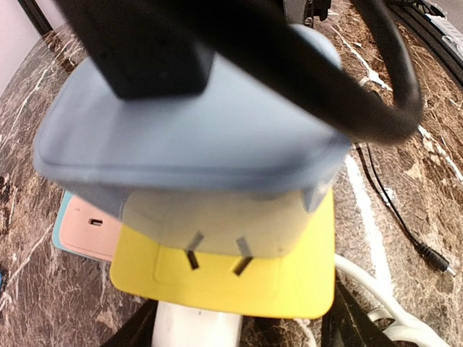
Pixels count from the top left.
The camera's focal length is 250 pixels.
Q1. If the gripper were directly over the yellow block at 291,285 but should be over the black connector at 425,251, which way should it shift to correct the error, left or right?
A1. Right

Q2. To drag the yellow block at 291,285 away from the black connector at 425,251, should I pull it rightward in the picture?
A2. No

